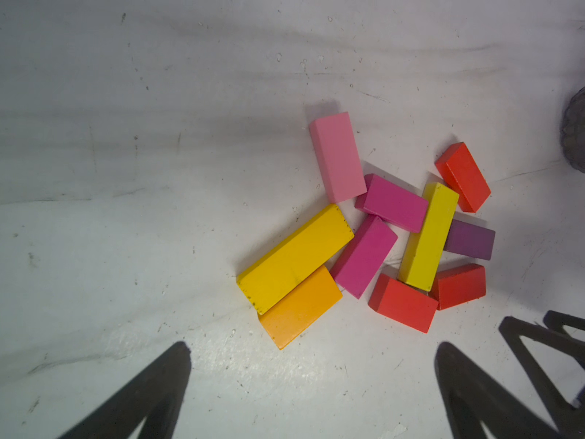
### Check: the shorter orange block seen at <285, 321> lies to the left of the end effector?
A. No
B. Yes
B

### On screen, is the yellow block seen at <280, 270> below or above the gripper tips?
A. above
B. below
A

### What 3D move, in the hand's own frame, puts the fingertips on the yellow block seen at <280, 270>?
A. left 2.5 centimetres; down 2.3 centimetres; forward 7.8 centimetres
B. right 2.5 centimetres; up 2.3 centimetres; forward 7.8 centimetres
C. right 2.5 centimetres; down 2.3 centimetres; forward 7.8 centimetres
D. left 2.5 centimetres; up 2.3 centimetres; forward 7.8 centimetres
A

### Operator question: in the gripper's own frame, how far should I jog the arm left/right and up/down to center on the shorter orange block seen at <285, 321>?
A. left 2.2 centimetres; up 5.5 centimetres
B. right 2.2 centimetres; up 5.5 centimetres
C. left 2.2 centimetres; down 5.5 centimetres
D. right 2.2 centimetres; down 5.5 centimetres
C

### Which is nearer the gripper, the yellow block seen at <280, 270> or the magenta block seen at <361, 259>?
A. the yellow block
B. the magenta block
A

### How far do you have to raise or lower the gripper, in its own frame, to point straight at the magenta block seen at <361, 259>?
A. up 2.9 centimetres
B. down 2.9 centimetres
B

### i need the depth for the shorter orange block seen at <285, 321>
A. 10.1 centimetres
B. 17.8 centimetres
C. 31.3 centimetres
B

